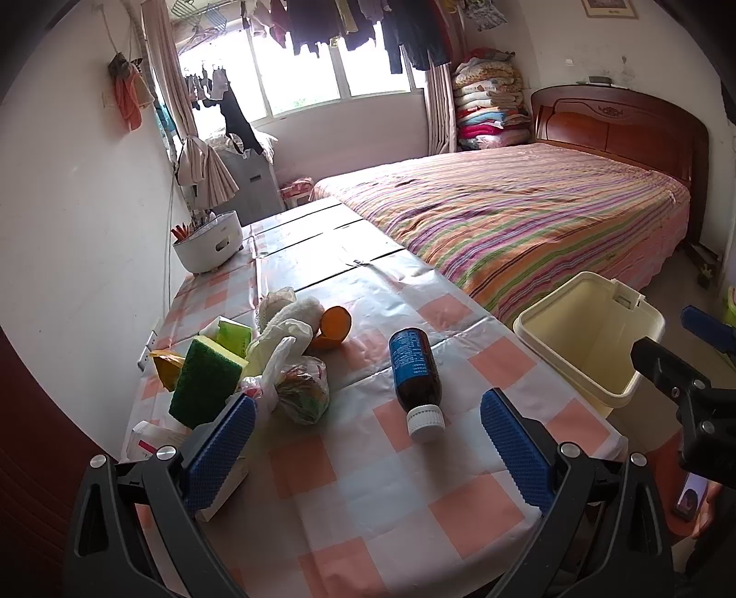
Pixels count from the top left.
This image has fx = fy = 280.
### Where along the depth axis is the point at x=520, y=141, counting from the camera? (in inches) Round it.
77 inches

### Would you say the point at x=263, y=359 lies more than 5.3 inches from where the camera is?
yes

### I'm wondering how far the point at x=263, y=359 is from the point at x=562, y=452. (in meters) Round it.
0.26 meters

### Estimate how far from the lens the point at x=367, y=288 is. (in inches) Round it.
17 inches

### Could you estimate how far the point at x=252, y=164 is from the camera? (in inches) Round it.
68 inches

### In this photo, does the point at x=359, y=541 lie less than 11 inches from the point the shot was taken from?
yes

